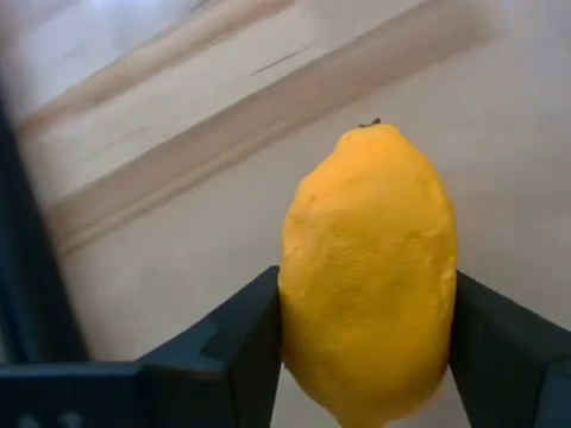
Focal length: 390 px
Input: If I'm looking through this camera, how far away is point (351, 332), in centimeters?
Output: 8.4
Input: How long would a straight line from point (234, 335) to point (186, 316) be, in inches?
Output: 4.2
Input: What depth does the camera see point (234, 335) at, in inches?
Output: 2.7
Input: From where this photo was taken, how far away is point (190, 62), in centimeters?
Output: 16.8
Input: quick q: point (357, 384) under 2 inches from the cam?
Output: no
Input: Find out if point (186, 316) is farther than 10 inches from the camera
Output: no
